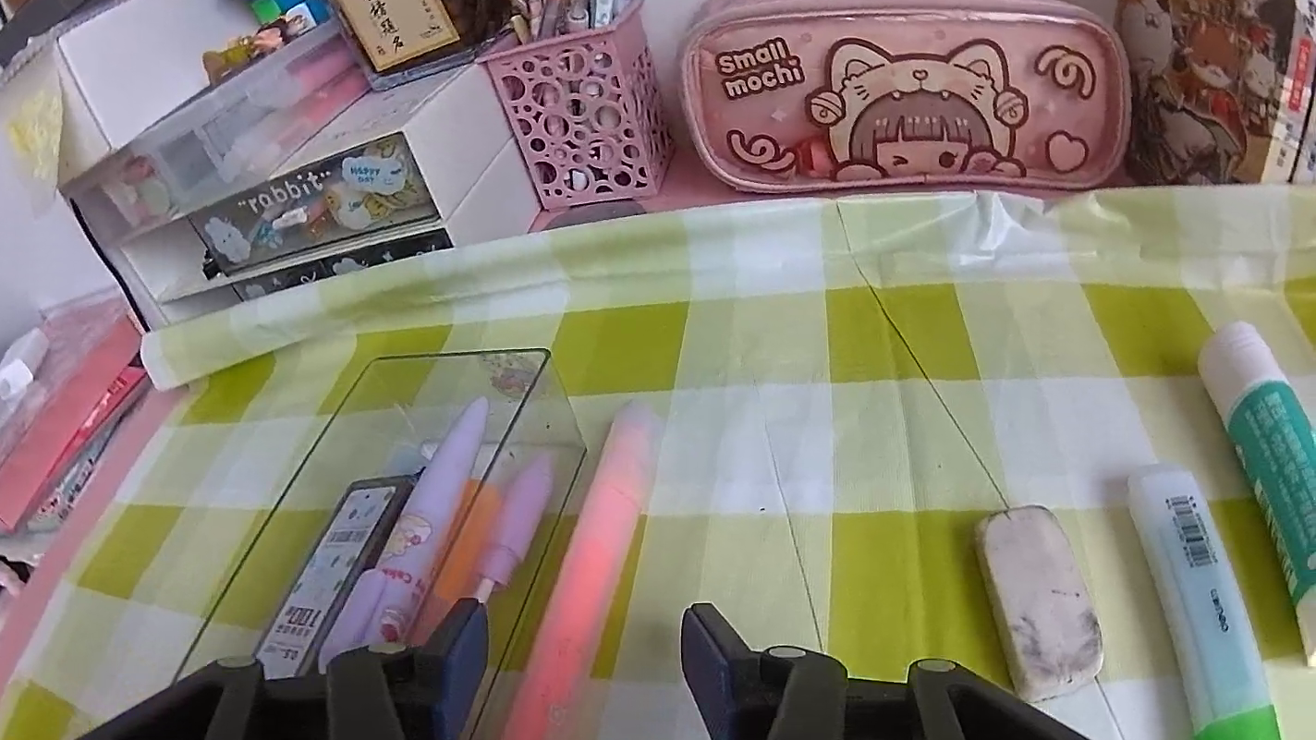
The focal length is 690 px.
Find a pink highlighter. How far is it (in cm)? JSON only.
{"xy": [603, 545], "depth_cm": 19.1}
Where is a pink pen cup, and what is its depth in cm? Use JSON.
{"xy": [586, 103], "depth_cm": 31.7}
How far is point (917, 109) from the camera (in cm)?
25.2
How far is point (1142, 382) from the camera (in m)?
0.178
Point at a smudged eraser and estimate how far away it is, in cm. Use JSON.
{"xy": [1039, 602], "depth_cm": 13.8}
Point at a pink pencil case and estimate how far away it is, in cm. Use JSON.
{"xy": [899, 85], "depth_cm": 24.7}
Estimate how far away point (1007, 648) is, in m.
0.138
